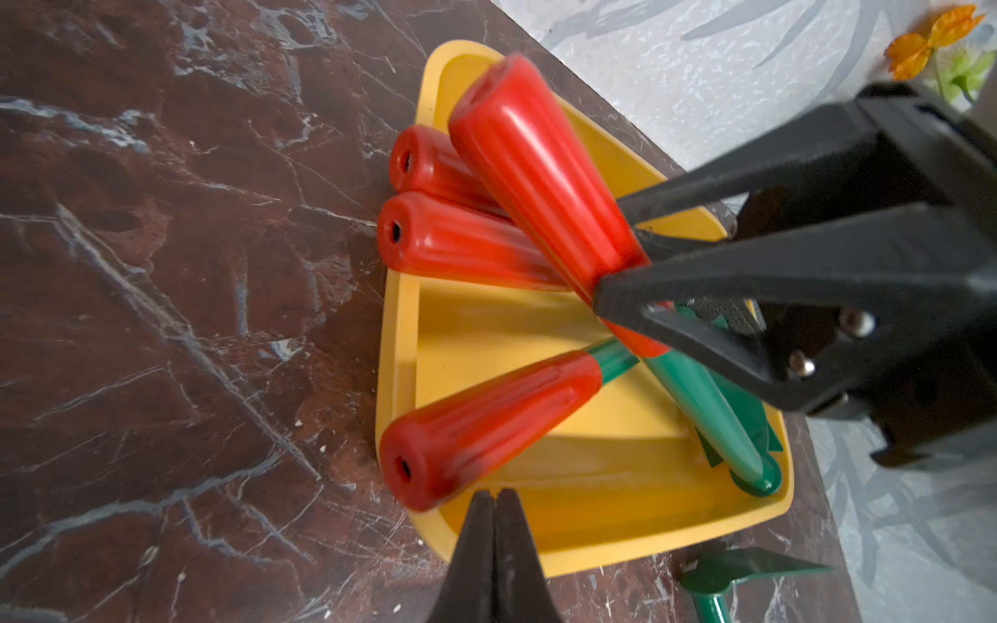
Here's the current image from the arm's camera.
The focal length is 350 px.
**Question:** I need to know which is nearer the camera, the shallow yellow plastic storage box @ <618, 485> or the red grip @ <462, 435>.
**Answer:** the red grip

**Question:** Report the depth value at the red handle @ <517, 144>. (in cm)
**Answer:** 8 cm

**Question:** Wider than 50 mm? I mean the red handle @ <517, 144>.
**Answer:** no

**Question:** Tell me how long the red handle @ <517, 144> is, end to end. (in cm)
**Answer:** 6 cm

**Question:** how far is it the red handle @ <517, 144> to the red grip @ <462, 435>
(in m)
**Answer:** 0.07 m

